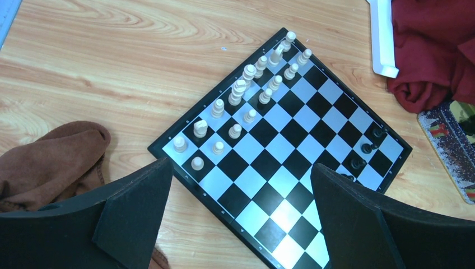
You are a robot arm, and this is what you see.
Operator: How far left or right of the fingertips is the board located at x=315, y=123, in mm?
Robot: 106 mm to the right
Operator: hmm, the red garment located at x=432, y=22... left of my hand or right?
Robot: right
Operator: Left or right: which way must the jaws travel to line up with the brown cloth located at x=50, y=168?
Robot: left
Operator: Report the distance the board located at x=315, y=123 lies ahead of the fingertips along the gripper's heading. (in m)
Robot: around 0.16 m
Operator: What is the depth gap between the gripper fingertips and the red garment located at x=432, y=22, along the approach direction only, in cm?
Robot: around 29 cm
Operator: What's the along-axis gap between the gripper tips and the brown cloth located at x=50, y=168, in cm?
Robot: around 6 cm
